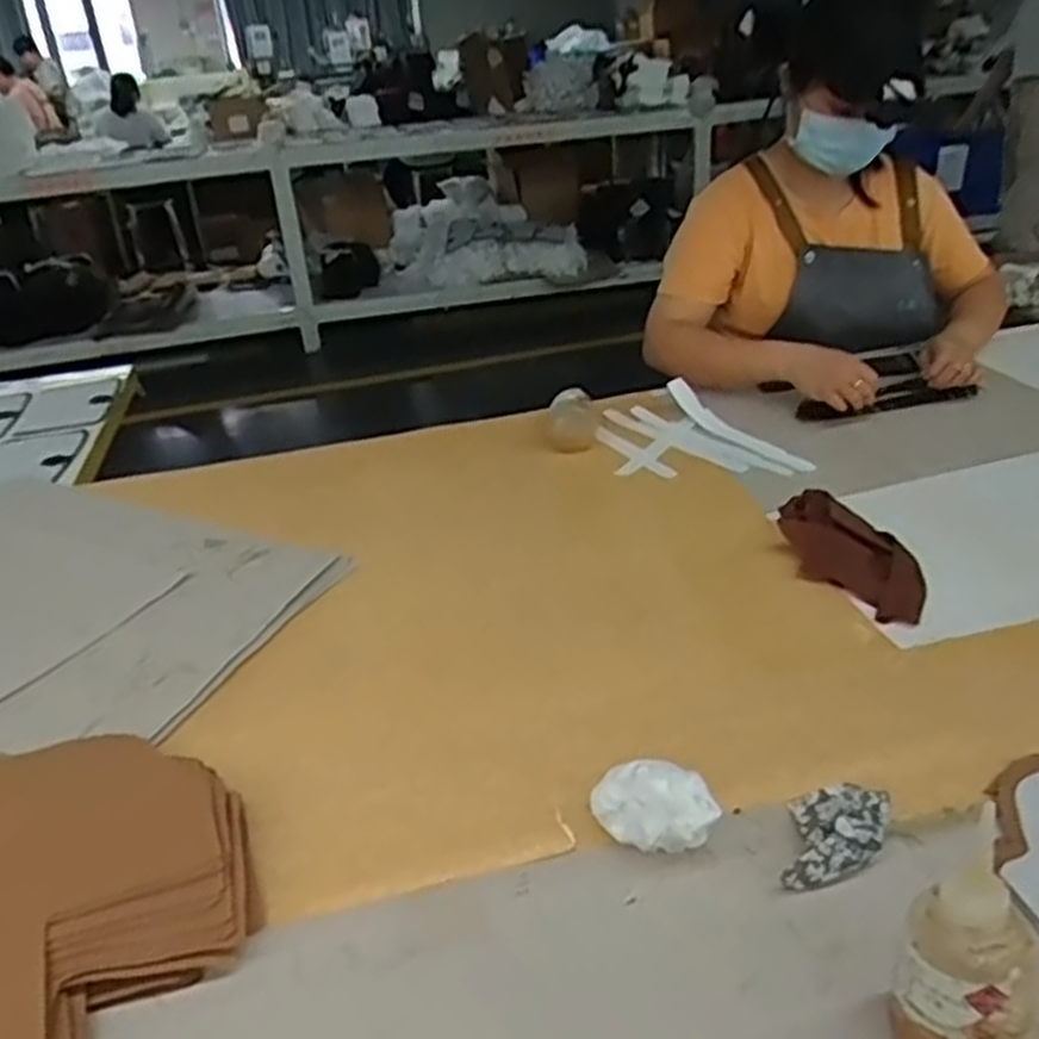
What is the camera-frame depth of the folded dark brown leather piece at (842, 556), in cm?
92.4
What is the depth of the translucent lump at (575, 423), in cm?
124.6
